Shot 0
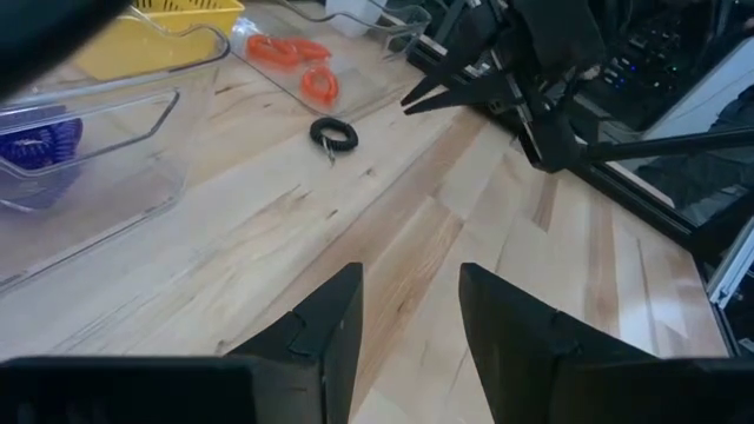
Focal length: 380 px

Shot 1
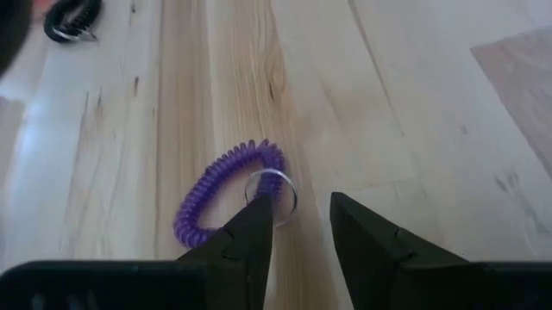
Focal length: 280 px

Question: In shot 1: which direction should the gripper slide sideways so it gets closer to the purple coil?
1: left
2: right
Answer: 1: left

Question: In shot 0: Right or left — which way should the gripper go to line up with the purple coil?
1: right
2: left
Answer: 2: left

